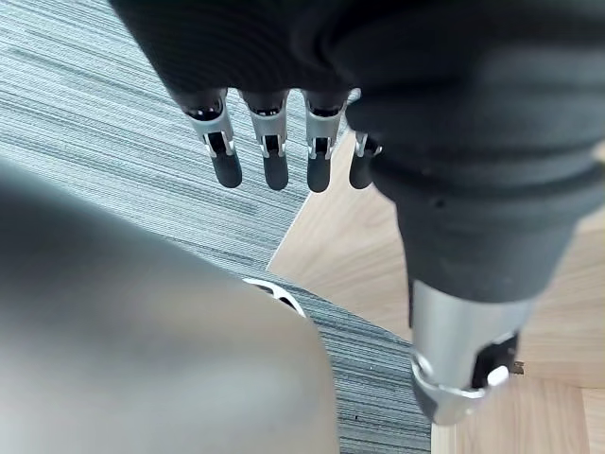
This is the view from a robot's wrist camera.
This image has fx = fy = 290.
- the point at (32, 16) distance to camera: 669 mm
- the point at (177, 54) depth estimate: 68 mm
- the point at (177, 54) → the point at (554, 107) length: 75 mm
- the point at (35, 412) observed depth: 63 mm
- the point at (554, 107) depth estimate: 37 mm
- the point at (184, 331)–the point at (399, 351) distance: 639 mm
